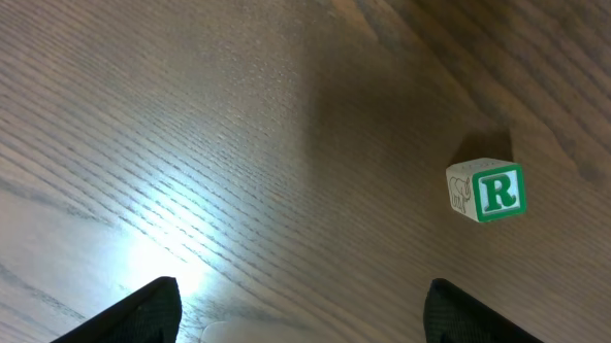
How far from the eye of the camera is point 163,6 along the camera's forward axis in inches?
7.49

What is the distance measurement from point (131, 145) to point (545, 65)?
26.0 centimetres

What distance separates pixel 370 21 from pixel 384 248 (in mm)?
143

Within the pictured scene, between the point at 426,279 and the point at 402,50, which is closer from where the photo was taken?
the point at 402,50

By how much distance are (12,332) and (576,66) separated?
1.317 ft

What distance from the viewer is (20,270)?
8.16 inches

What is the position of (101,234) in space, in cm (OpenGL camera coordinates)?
(-12.9, -4.0, -20.7)

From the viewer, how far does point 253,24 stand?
0.195 meters

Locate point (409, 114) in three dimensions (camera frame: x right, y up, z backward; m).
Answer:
(0.064, 0.035, -0.209)

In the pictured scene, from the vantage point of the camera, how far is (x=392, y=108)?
0.208 meters

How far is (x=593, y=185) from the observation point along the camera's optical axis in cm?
22.5

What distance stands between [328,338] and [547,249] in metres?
0.163

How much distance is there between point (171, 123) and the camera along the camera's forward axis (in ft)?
0.657

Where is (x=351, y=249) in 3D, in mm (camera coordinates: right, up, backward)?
(30, -52, -220)

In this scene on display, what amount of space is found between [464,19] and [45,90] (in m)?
0.252

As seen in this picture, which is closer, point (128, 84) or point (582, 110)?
point (128, 84)

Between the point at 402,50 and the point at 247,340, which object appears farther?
the point at 247,340

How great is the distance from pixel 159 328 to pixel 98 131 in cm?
15.6

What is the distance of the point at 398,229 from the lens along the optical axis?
220mm

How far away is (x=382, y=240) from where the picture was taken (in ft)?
0.724

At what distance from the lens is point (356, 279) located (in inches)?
8.81
